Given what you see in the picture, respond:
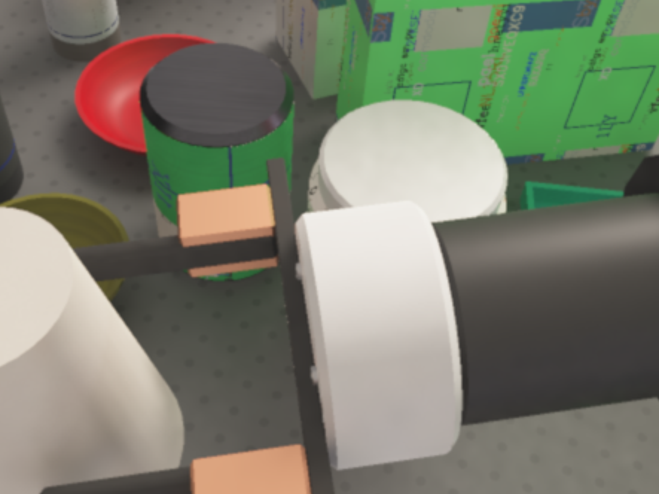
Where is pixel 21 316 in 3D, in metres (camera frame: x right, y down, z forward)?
(-0.071, 0.016, 0.196)

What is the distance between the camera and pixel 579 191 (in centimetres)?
51.0

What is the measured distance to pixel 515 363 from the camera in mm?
221

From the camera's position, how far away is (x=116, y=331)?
0.229m

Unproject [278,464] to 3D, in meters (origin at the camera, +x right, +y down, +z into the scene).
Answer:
(-0.013, 0.055, 0.214)

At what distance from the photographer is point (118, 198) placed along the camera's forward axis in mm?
502

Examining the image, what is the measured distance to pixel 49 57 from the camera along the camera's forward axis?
580mm

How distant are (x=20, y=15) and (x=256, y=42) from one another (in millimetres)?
170

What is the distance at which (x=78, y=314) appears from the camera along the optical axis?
204 mm

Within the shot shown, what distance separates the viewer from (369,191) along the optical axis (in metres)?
0.355

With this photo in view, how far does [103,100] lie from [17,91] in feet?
0.208

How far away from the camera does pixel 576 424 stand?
426 mm

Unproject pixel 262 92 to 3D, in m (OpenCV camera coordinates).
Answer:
(-0.032, -0.073, 0.404)

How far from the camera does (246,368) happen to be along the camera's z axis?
434 mm
